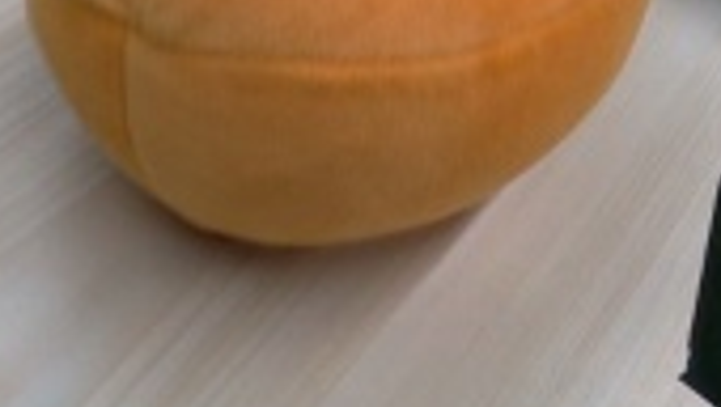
Question: Does the camera see point (235,116) from a shorter distance than point (150,273)? Reply YES or NO.
Answer: YES

Question: Depth-wise, which is further back, point (324,400) or point (481,133)?
Answer: point (324,400)

Question: How far apart, point to point, are point (324,400) and point (235,116)?
Answer: roughly 7.0 cm

Question: Which of the two, point (163,273) or point (600,188), is further from the camera?
Answer: point (600,188)

Question: How far apart, point to point, are point (481,133) and point (150,273)?
Answer: roughly 8.4 cm

Question: does the camera sit more than 40 cm from point (197,324)
Reply YES or NO.
Answer: NO

Question: How far apart, point to point, are point (600,188) and point (163,273)?
Answer: roughly 11.4 cm

